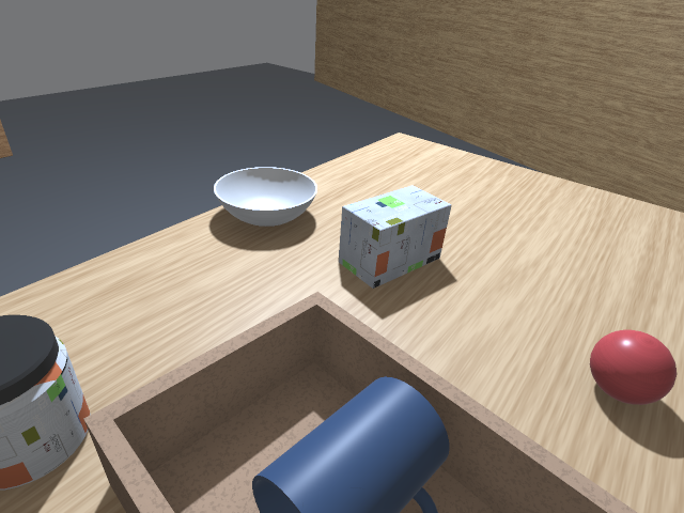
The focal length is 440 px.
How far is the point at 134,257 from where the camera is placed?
0.558 meters

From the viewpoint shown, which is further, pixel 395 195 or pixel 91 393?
pixel 395 195

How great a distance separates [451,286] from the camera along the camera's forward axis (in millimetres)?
549

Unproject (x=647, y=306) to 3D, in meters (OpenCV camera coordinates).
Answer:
(0.373, 0.061, 0.542)

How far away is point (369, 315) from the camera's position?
19.43 inches

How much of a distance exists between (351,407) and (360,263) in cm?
25.4

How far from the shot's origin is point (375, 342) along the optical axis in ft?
1.157

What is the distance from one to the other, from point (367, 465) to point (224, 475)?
12.5 cm

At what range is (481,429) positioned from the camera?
29.8 cm

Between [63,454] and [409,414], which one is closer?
[409,414]

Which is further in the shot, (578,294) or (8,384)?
(578,294)

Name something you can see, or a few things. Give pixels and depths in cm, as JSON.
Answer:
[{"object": "ball", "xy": [633, 367], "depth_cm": 37.9}, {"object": "box", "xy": [392, 234], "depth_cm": 50.8}, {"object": "bowl", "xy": [265, 195], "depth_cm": 70.5}]

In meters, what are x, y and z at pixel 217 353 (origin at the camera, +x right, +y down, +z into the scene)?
(-0.093, 0.072, 0.332)

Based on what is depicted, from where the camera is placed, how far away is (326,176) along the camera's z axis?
80.9cm

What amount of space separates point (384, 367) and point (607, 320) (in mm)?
321

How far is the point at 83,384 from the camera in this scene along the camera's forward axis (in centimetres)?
39.2

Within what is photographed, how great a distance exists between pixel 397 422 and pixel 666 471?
244 millimetres

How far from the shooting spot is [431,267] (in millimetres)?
582
